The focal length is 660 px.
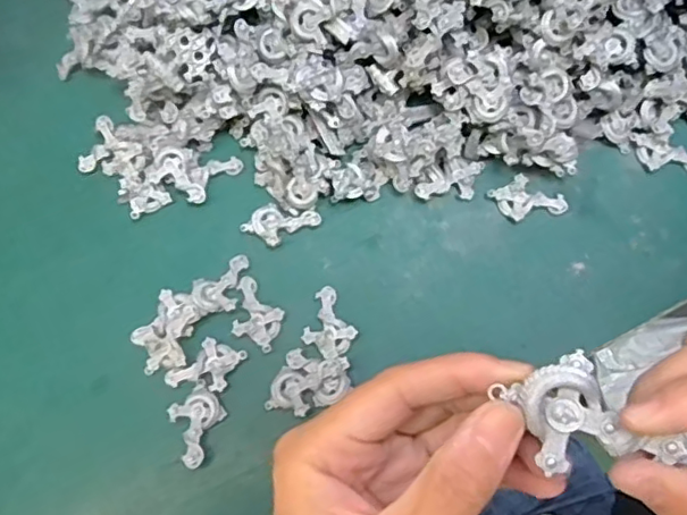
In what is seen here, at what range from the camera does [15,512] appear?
0.407m

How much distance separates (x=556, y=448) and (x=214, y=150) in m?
0.351

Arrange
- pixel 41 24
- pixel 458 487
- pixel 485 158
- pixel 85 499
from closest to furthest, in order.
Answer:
pixel 458 487
pixel 85 499
pixel 485 158
pixel 41 24

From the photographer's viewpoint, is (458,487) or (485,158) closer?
(458,487)

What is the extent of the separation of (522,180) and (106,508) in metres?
0.338

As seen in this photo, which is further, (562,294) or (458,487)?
(562,294)

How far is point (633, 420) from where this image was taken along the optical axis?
16.8 centimetres

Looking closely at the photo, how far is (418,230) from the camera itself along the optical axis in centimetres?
44.4

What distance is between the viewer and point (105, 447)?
1.366 feet

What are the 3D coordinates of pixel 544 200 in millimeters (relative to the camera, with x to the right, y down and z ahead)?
(135, -38, 441)

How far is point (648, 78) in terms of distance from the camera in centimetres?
44.8

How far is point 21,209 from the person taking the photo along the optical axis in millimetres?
469

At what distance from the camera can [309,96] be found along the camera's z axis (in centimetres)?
42.9

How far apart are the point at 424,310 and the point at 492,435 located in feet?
0.807

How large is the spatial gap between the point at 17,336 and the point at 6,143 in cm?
14.5

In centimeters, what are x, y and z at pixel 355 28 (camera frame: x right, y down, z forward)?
(0.8, -14.8, 42.9)

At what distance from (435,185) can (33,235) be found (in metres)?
0.278

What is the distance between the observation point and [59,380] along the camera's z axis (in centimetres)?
43.3

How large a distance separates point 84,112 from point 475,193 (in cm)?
28.8

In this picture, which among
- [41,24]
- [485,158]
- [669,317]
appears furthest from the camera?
[669,317]

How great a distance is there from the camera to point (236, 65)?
1.405ft

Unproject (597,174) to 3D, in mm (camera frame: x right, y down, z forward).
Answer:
(173, -57, 447)

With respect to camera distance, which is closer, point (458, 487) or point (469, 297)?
point (458, 487)
